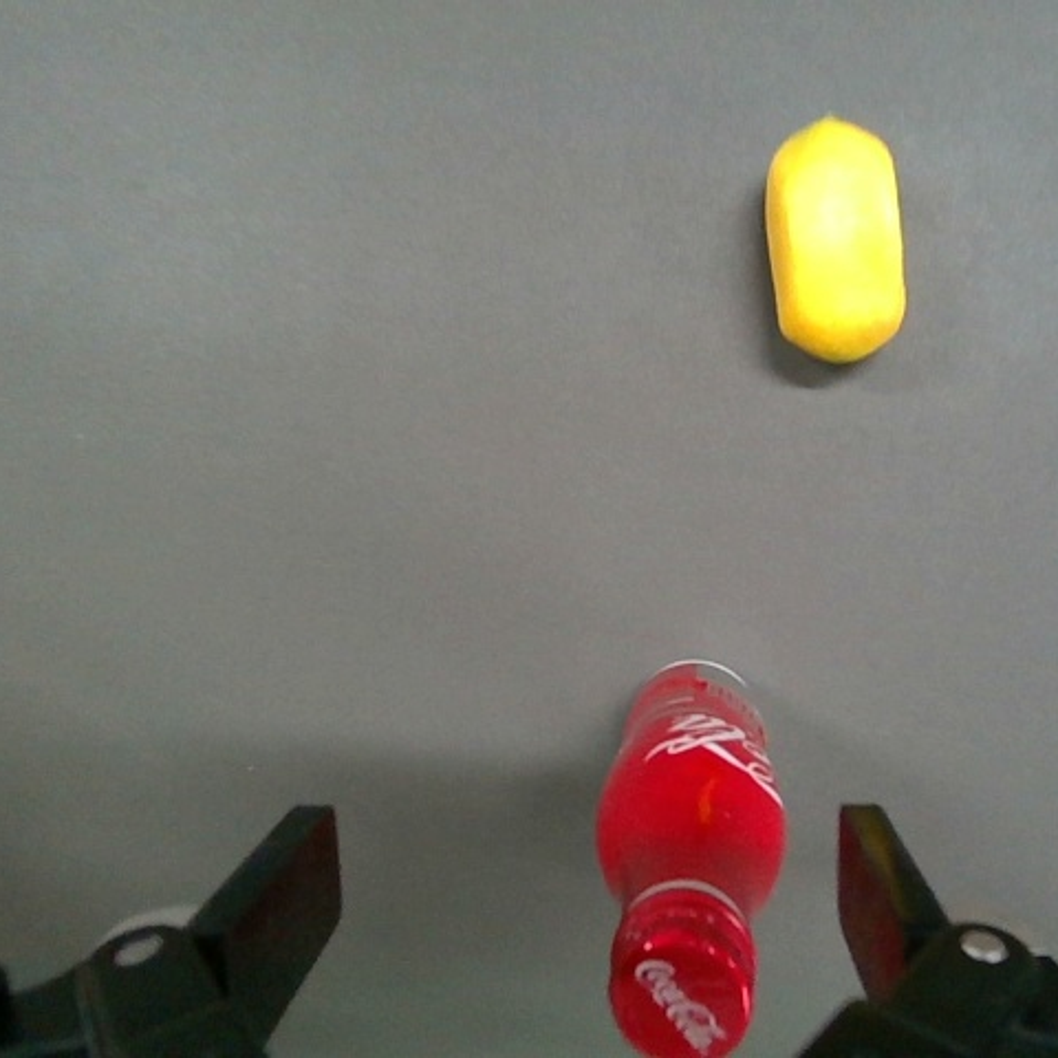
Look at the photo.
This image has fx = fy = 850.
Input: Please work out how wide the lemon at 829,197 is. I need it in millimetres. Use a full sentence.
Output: The real-world width of the lemon at 829,197 is close to 44 millimetres.
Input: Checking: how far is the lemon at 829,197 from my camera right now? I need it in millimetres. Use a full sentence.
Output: Seen from the camera, the lemon at 829,197 lies at a depth of 286 millimetres.
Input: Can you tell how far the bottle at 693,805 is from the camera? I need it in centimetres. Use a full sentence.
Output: In camera coordinates, the bottle at 693,805 has a depth of 20.2 centimetres.
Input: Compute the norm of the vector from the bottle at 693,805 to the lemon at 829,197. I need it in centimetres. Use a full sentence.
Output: A straight line from the bottle at 693,805 to the lemon at 829,197 would be 20.4 centimetres long.
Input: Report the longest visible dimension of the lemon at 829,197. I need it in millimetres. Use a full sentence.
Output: The span of the lemon at 829,197 along its longest direction is 83 millimetres.
